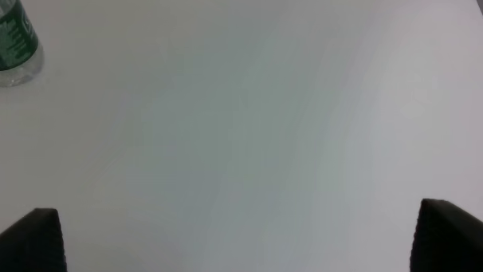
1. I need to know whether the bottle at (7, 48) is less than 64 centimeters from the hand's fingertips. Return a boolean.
True
